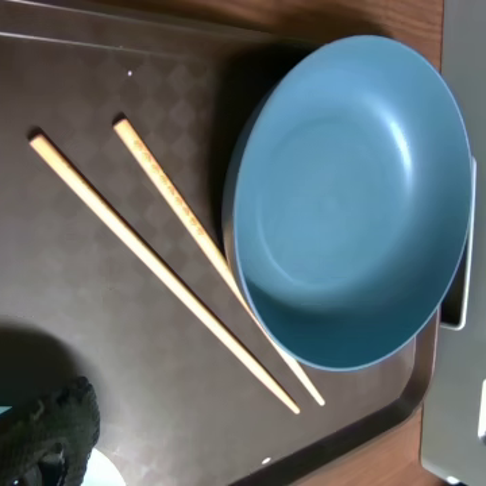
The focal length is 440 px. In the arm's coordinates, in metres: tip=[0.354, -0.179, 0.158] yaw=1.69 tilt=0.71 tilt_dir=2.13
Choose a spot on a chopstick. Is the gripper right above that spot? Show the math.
Chopstick: at (64, 169)
Spot straight below the gripper: (97, 263)
Error right in the image ≈ -0.012 m
Error up in the image ≈ 0.048 m
Image right, in the arm's axes = (cos(yaw), sin(yaw)) = (cos(1.69), sin(1.69)) = (-0.119, 0.993)
Image up, in the arm's axes = (-sin(yaw), cos(yaw)) = (-0.993, -0.119)
Move = error right * image right + error up * image up = -0.012 * (-0.119, 0.993) + 0.048 * (-0.993, -0.119) = (-0.046, -0.018) m
New position = tip + move = (0.354, -0.179) + (-0.046, -0.018) = (0.308, -0.197) m
Distance to move = sqrt((-0.046)^2 + (-0.018)^2) = 0.049 m
Lined up (within 0.02 m)? 0.049 >= 0.02, so no
